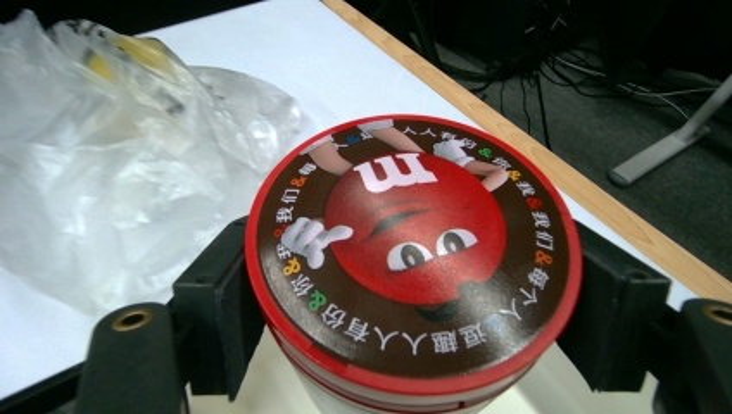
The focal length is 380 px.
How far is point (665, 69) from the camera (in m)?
1.551
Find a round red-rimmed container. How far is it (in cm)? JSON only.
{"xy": [415, 252], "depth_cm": 6.7}
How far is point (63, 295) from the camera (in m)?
0.246
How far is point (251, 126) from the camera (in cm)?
30.5
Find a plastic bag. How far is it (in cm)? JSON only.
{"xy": [145, 140], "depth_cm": 24.0}
